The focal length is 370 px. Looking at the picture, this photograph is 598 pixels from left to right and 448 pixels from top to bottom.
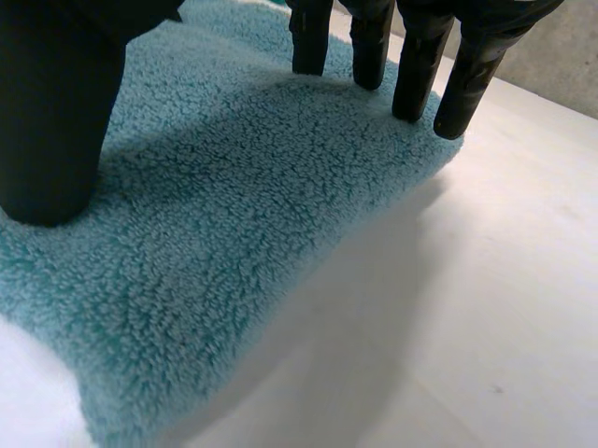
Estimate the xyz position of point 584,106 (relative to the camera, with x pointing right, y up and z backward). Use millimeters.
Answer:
(390, 154, -492)

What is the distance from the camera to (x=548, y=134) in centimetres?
37.5

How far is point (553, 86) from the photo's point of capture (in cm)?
50.8

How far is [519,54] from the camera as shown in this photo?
1.720ft

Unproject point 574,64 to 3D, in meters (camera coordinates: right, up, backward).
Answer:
(0.371, 0.208, -0.486)

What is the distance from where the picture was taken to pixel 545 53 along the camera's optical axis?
19.82 inches

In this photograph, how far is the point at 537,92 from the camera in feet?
1.720

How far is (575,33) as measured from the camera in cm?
47.5

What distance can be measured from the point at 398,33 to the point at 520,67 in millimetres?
207

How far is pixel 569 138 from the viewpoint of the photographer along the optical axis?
383mm

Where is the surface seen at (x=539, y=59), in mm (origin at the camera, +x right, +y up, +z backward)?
(341, 227, -509)

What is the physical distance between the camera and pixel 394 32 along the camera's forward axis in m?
0.634

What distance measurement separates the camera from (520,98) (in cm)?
47.4
